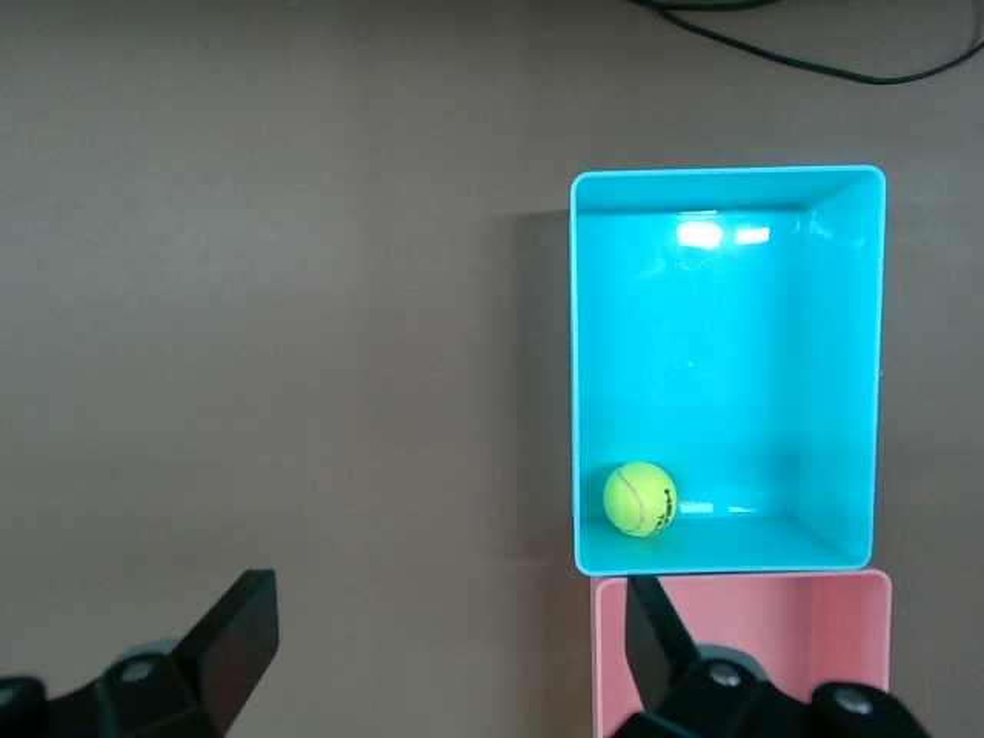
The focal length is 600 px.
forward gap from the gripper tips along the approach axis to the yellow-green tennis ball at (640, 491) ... 341 mm
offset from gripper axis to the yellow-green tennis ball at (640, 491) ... right: 139 mm / down: 84 mm
